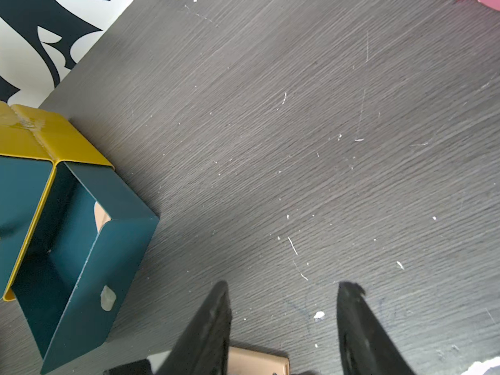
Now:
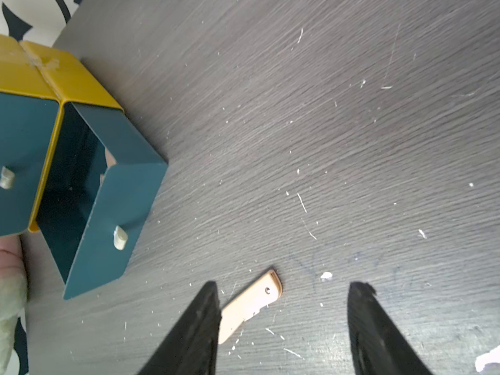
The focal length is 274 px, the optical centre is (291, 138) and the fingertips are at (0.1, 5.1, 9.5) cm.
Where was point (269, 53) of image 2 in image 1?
[257, 112]
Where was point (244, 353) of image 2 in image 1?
out of view
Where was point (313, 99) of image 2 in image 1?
[298, 151]
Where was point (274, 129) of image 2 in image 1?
[264, 179]
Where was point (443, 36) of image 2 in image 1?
[399, 98]
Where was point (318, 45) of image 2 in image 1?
[300, 106]
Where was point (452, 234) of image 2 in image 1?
[425, 263]
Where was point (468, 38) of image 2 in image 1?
[418, 100]
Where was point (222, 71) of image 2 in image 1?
[214, 128]
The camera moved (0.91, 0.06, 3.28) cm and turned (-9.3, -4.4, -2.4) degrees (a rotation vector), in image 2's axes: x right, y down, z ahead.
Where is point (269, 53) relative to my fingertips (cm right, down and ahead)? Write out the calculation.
In image 1: (257, 112)
Lens distortion: small, but non-square pixels can throw off triangulation
Estimated depth ~ 26.5 cm
Right of the camera ~ -2.2 cm
Down from the camera ~ -7.7 cm
Offset = (right, down, depth) - fingertips = (-2.2, -7.7, 26.5) - (0.1, 5.1, 9.5) = (-2.3, -12.8, 17.0) cm
Between the fingers? no
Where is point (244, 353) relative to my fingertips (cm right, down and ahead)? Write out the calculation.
In image 1: out of view, so can't triangulate
Estimated depth ~ 27.0 cm
Right of the camera ~ -4.6 cm
Down from the camera ~ 19.8 cm
Offset = (right, down, depth) - fingertips = (-4.6, 19.8, 27.0) - (0.1, 5.1, 9.5) = (-4.7, 14.7, 17.5) cm
Between the fingers? no
